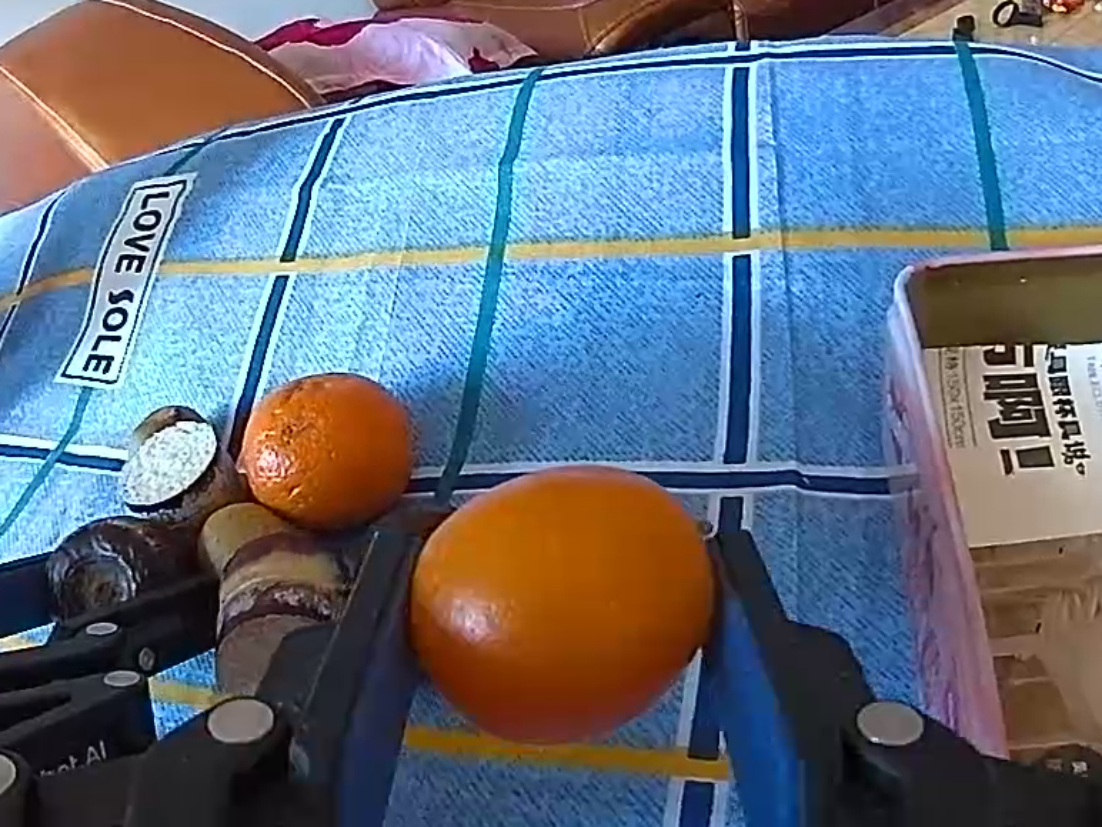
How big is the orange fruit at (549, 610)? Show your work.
Actual size ≈ 3.8 cm
Edges: (456, 704), (667, 493)
Size in pixels = √((667 − 456)² + (704 − 493)²) = 298 px
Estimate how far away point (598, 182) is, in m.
0.281
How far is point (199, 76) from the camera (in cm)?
99.2
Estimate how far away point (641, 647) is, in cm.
10.1
